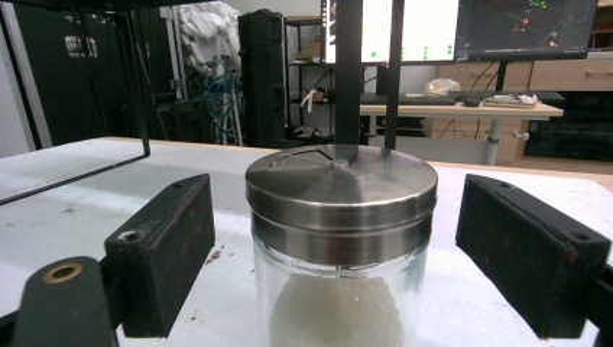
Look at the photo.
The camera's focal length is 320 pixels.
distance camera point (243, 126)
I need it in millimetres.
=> 2646 millimetres
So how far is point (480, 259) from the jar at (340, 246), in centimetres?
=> 5.1 centimetres
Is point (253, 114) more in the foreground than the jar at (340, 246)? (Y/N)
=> N
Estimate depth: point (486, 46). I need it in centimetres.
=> 134.5 centimetres
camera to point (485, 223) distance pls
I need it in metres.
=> 0.087 metres
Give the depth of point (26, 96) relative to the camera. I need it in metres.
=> 1.549 metres
